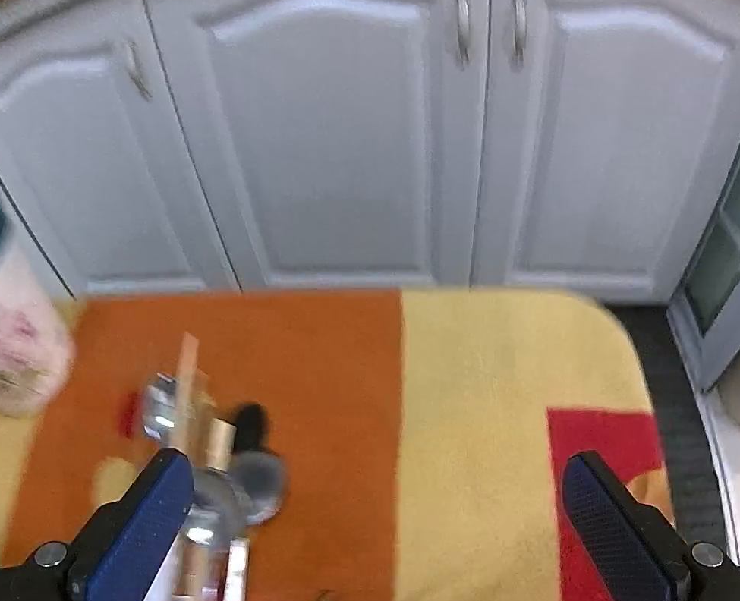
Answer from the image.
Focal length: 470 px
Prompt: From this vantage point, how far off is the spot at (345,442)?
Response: ~25.3 cm

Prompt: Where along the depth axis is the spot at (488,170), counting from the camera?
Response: ~67.1 cm

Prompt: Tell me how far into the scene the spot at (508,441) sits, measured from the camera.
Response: ~24.4 cm

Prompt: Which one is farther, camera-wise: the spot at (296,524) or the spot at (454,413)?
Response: the spot at (454,413)

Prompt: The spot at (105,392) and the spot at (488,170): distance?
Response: ~58.9 cm

